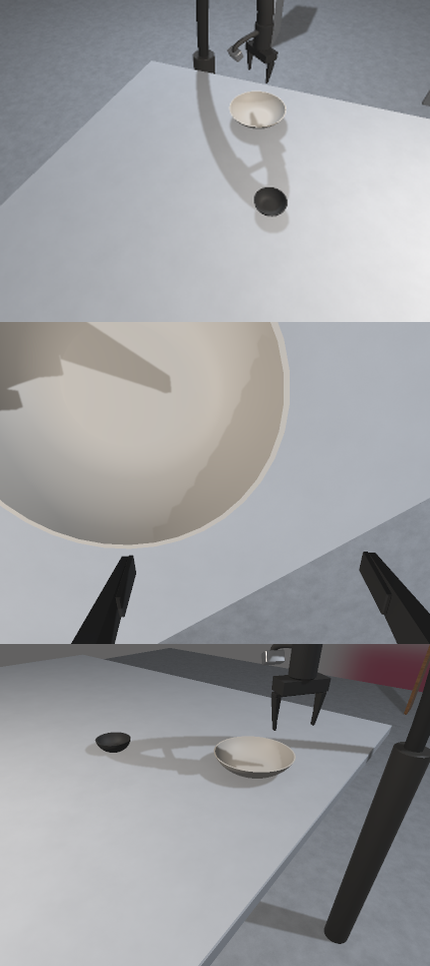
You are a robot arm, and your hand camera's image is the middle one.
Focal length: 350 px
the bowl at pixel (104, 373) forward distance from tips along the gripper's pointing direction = 10.2 centimeters
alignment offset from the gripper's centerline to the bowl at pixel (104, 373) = 7.6 centimeters to the left, then 4.6 centimeters up
